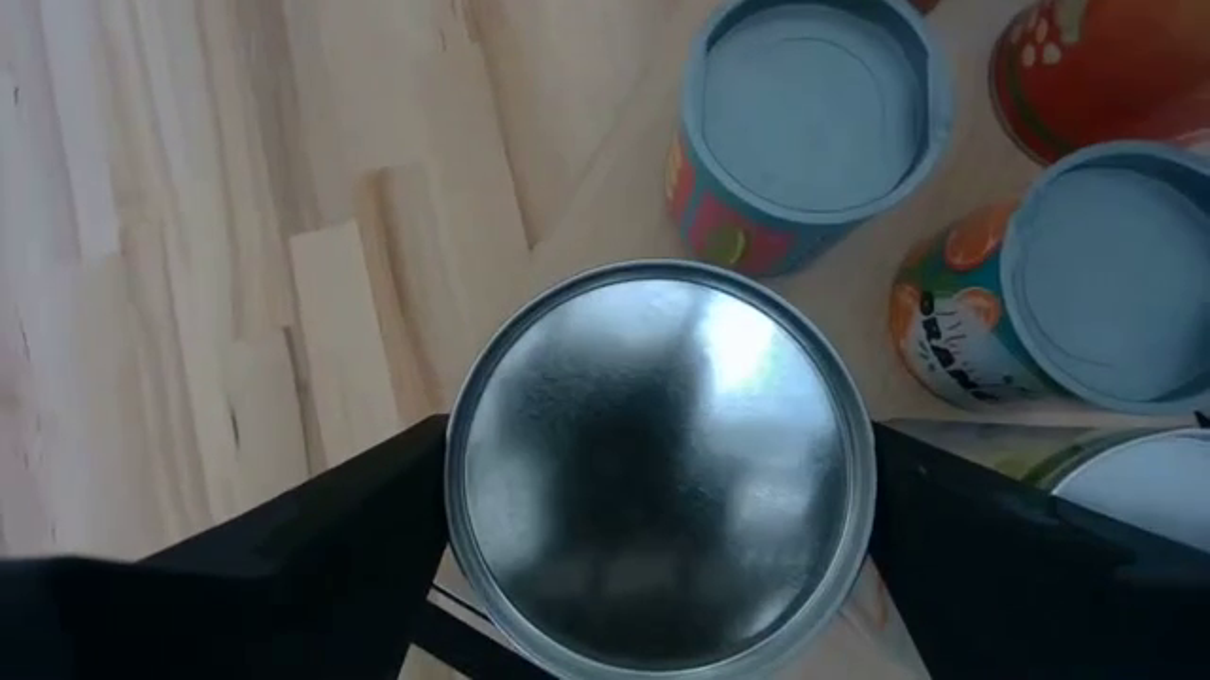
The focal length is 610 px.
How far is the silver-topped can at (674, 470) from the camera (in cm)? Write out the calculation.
Real span: about 6.4 cm
Opposite edges: (447, 470), (876, 470)
Span in pixels = 876 - 447 = 429 px
Distance = focal length * real span / span in pixels = 610 * 6.4 / 429 = 9.1 cm
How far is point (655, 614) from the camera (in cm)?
8.7
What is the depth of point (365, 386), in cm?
34.7
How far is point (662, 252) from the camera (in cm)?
20.6
